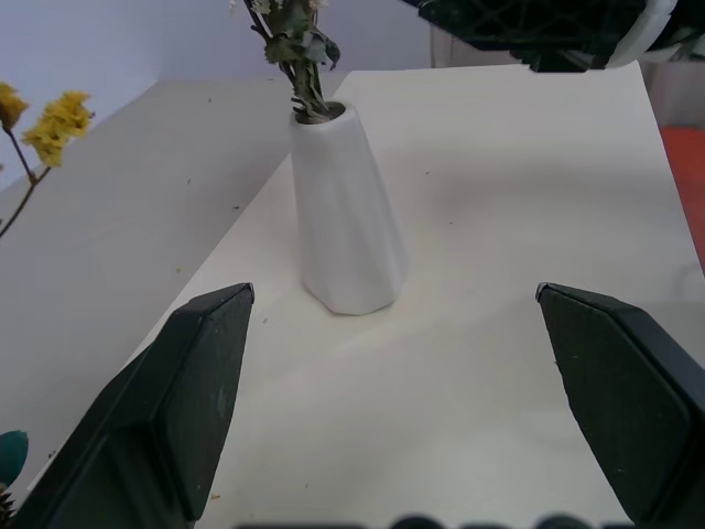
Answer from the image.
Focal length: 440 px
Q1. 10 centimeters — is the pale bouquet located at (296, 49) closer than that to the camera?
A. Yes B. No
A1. B. No

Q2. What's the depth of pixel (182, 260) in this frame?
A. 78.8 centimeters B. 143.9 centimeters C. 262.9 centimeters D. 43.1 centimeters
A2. D. 43.1 centimeters

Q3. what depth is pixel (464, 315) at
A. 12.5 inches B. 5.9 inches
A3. A. 12.5 inches

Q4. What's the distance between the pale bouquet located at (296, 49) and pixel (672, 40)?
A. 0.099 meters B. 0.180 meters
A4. B. 0.180 meters

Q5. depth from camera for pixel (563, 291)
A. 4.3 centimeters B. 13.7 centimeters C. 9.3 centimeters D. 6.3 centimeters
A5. C. 9.3 centimeters

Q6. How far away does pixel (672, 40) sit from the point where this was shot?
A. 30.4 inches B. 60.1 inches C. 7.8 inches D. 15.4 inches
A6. C. 7.8 inches

